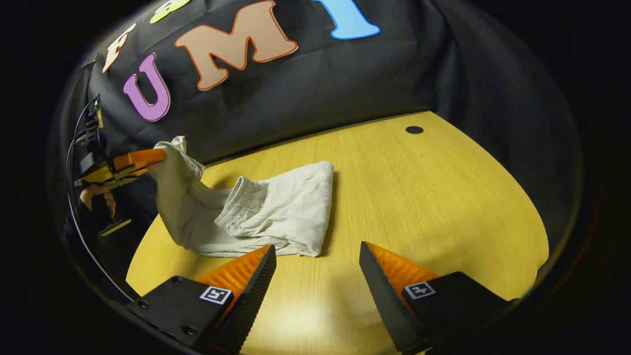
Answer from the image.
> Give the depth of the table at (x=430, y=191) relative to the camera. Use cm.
Roughly 28.3 cm.
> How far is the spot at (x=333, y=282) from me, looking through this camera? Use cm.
The depth is 21.7 cm.
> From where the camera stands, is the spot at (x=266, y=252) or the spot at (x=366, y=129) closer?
The spot at (x=266, y=252) is closer.
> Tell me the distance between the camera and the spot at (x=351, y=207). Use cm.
That's 32.2 cm.
